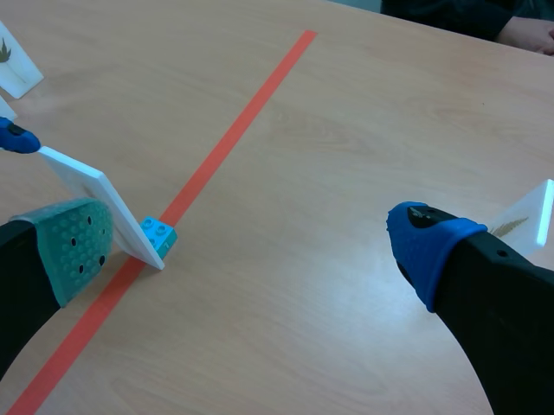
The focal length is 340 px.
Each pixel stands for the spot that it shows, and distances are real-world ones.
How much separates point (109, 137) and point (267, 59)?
24.8 cm

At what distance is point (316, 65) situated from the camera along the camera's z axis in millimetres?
494

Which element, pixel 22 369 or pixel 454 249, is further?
pixel 22 369

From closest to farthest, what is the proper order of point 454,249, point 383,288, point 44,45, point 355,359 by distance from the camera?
point 454,249, point 355,359, point 383,288, point 44,45

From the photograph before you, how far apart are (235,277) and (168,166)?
160 mm

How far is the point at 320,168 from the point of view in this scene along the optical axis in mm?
399

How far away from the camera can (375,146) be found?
0.418 m

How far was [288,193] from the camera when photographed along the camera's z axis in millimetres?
381

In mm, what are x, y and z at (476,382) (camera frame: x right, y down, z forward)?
(167, 153, 288)

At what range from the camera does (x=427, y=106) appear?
454mm

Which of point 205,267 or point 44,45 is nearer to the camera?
point 205,267

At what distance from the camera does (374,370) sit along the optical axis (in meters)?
0.291

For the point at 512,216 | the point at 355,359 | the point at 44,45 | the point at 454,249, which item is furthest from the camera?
the point at 44,45

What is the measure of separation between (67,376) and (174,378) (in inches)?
3.55

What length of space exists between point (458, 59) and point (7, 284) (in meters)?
0.594

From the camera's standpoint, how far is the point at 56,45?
511mm

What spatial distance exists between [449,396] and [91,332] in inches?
12.49

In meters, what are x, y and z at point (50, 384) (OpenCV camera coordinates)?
(-0.194, 0.150, 0.280)

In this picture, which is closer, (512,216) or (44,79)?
(512,216)

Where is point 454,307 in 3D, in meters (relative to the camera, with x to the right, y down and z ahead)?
(0.043, 0.026, 0.085)

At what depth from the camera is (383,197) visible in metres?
0.381

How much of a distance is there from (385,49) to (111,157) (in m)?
0.422

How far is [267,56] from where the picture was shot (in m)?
0.502
